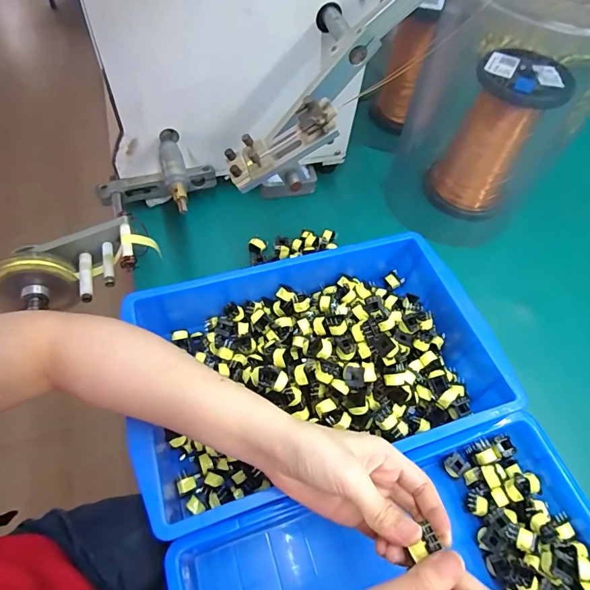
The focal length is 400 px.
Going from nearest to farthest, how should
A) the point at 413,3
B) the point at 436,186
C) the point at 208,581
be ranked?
the point at 208,581, the point at 413,3, the point at 436,186

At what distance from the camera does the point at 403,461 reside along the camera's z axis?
292 mm

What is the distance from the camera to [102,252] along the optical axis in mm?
509

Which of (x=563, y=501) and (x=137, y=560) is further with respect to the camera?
(x=137, y=560)

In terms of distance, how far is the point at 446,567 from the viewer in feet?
0.77

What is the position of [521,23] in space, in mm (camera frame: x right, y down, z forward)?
(213, -255, 376)

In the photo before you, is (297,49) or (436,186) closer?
(297,49)

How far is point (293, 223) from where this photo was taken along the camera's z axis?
2.144ft

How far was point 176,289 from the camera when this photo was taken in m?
0.42

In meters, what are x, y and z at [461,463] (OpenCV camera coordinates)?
(0.171, 0.173, 0.410)

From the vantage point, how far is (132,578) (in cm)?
45.4

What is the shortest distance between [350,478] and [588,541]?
0.27m

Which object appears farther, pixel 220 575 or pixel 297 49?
pixel 297 49

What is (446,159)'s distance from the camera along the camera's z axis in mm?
604

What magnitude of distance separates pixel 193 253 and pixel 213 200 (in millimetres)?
95

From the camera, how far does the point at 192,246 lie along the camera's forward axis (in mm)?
638

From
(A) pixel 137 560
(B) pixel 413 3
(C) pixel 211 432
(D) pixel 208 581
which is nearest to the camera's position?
(C) pixel 211 432

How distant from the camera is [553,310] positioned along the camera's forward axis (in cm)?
67.7

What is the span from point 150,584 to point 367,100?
84.7cm

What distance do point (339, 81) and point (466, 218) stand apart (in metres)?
0.30

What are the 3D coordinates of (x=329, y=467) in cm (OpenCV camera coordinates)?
(2.3, 11.4, 26.5)

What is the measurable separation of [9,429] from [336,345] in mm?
1152

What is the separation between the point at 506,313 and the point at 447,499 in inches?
15.25
